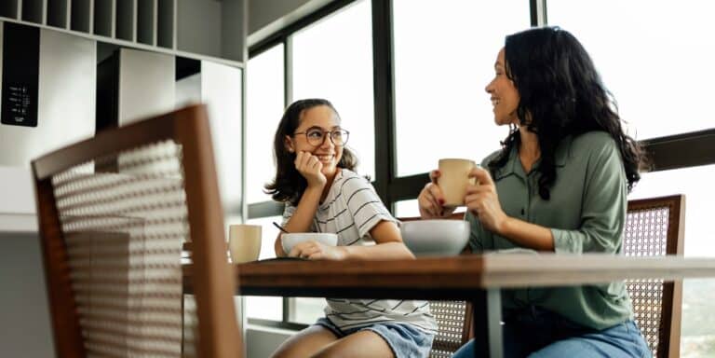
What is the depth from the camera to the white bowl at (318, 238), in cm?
123.7
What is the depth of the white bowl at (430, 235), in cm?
106.0
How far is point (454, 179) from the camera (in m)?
1.200
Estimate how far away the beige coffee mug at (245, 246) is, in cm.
129.9
